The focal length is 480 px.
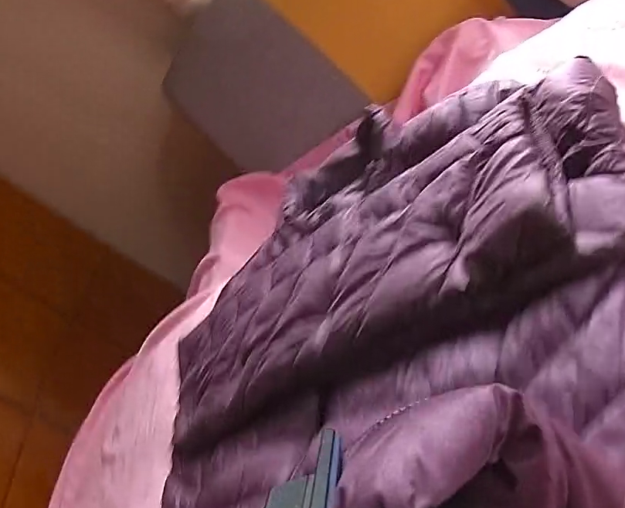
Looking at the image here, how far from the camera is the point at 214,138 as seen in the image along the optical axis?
1.218 meters

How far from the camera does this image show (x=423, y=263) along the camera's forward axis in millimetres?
288

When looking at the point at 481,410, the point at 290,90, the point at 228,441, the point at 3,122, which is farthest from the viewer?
the point at 3,122

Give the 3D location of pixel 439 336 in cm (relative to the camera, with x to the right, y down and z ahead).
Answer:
(7.6, 4.8, 27.4)

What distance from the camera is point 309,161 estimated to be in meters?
1.137

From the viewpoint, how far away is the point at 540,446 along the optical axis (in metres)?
0.101

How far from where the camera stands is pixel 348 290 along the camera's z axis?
1.097 feet

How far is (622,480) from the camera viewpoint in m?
0.127

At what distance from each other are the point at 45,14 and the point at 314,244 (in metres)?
1.430

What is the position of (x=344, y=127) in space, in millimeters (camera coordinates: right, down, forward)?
(72, -303, 1107)

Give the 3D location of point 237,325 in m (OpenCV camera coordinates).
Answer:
(-0.073, 0.069, 0.458)

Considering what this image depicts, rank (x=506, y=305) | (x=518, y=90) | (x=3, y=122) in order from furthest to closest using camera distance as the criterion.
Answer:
(x=3, y=122), (x=518, y=90), (x=506, y=305)

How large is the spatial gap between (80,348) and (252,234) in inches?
34.87

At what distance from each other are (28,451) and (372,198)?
1.372 metres

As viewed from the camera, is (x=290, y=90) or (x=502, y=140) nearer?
(x=502, y=140)

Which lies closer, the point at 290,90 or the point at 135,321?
the point at 290,90

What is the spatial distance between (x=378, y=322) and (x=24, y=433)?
1.400 m

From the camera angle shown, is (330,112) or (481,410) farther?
(330,112)

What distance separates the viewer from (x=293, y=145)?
45.99 inches

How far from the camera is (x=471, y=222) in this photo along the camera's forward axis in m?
0.270

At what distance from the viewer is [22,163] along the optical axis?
1597 millimetres

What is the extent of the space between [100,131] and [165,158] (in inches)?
10.54

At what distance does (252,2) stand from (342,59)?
0.857 feet
